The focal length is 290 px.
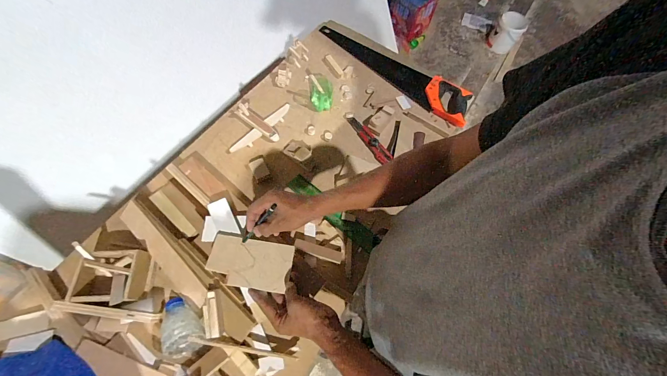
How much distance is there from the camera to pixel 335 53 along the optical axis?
86.3cm

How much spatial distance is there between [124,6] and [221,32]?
32.4 centimetres

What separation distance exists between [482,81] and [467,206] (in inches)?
82.46

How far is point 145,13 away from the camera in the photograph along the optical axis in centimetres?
97.0

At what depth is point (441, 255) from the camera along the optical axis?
1.045 feet

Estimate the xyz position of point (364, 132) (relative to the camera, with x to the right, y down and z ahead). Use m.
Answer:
(0.081, -0.146, 0.747)

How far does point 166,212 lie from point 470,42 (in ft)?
7.474

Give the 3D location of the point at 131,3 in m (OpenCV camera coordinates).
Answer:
(-0.659, -0.600, 0.932)

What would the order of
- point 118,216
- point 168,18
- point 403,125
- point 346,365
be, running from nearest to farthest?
1. point 346,365
2. point 118,216
3. point 403,125
4. point 168,18

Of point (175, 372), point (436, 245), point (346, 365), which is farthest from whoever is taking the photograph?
point (175, 372)

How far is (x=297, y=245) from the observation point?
607 mm

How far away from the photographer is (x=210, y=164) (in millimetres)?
696

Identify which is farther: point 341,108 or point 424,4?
point 424,4

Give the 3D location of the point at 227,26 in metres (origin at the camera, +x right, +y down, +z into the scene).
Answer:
(-0.425, -0.647, 1.146)

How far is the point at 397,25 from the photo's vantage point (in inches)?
75.90

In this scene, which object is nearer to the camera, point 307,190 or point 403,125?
point 307,190

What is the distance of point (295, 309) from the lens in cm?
46.4

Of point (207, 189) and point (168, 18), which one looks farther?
point (168, 18)

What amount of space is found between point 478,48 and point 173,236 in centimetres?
225.2

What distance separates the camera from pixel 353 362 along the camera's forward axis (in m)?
0.410

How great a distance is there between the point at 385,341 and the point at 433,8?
7.402ft

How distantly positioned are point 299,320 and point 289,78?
62.7cm

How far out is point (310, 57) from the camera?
33.83 inches
